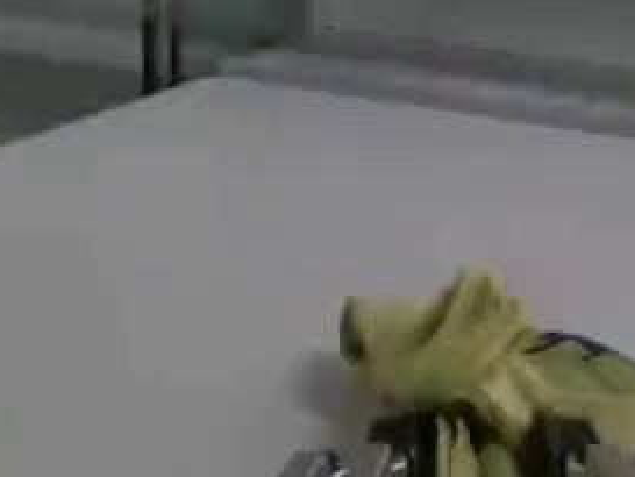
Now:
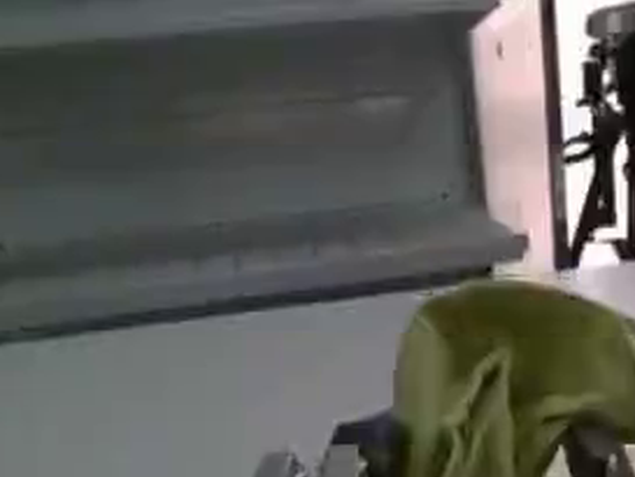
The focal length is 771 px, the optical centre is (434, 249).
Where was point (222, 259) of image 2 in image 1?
[531, 89]
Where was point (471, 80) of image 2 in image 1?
out of view
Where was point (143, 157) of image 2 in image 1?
out of view
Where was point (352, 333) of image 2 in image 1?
out of view
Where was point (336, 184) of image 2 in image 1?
out of view
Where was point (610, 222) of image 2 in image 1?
out of view
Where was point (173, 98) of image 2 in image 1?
out of view
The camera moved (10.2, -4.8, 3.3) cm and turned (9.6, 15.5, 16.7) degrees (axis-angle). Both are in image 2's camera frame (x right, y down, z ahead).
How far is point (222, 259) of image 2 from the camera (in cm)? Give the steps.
Same point in image 1: (531, 89)
Lens distortion: small
Corrected for the turn = (531, 89) rotated by (-9.6, -15.5, -16.7) degrees = (293, 228)
Parallax in x = 293 − 222 = 71 px
Pixels from centre = 293 − 434 = -141 px
Depth = (focal length × move right − pixels from centre × move ahead) ÷ parallax = (771 × 10.2 − (-141) × 3.3) ÷ 71 = (7864.2 − (-465.3)) ÷ 71 = 8329.5 ÷ 71 = 117.3 cm
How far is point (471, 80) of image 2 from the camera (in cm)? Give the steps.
Same point in image 1: out of view, so can't triangulate
Depth ≈ 143.0 cm
